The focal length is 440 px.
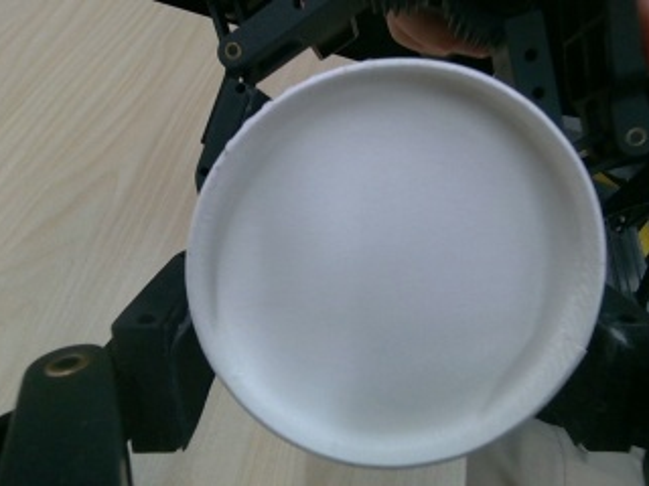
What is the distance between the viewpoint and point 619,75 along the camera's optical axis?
11.2 cm

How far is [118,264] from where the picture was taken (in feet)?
0.802

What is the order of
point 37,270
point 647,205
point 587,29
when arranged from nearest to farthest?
point 587,29, point 37,270, point 647,205

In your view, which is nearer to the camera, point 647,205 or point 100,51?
point 100,51

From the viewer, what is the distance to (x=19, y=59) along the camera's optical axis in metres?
0.318

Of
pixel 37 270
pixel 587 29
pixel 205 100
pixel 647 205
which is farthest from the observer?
pixel 647 205

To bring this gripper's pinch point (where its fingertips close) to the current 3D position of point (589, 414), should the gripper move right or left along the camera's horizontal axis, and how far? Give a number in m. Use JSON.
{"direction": "right", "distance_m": 0.035}

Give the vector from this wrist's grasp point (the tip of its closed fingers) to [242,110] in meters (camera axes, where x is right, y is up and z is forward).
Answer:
(-0.034, 0.047, 0.017)

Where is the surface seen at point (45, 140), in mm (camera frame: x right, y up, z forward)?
(-180, 66, 282)

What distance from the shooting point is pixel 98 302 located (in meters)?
0.230

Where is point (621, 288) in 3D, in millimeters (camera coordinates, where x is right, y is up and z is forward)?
(768, -118, 1132)

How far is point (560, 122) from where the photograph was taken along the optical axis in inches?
4.65

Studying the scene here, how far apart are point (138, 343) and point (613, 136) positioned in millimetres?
126

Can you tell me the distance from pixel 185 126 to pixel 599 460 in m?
0.375

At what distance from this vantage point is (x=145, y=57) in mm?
344

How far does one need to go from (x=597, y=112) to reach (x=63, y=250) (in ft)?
0.837

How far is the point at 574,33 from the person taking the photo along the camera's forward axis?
0.119 meters

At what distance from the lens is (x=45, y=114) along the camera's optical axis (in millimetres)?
294

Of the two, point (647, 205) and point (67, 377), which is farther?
point (647, 205)

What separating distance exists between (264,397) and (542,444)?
31.6 centimetres

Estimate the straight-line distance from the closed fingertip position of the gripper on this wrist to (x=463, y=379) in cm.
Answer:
4.8

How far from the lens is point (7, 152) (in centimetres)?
27.1

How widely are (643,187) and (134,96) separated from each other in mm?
1283

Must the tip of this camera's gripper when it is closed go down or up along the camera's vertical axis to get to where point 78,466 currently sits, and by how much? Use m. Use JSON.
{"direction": "down", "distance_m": 0.018}

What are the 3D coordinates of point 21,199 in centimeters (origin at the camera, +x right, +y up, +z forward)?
(-17.8, 2.6, 25.5)

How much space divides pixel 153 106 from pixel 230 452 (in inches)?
9.47

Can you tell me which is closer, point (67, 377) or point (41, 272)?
point (67, 377)
